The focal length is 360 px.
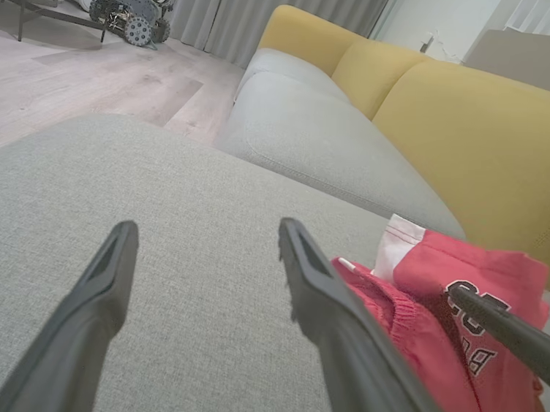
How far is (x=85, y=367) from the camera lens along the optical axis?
61mm

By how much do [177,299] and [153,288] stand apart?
2.0 cm

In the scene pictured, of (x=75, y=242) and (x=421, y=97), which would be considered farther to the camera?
(x=421, y=97)

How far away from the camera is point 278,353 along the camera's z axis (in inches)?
10.60

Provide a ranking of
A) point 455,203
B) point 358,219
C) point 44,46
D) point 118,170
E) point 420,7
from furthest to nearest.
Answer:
1. point 420,7
2. point 44,46
3. point 455,203
4. point 358,219
5. point 118,170

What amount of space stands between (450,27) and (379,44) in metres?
0.37

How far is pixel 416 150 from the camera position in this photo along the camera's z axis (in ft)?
4.27

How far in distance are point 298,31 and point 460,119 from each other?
198.2 cm

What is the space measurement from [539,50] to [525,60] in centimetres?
5.9

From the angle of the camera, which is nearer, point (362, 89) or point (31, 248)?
point (31, 248)

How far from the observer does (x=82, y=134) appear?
0.42 metres

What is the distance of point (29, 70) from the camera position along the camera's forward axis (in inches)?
53.44

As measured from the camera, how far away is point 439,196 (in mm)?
1077

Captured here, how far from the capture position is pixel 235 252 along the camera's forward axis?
13.22 inches

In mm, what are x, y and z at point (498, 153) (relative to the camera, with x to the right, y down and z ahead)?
(528, -128, 956)

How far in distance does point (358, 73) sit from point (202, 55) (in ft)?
5.72

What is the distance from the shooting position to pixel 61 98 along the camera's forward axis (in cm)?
128.0

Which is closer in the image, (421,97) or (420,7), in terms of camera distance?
(421,97)

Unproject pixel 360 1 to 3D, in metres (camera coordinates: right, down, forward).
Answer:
(0.789, -1.910, 3.463)

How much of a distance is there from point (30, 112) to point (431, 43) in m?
2.21

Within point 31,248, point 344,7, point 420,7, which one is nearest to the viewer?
point 31,248

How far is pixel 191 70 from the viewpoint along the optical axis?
104.19 inches

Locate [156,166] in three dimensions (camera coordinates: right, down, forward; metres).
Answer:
(-0.142, -0.048, 0.413)
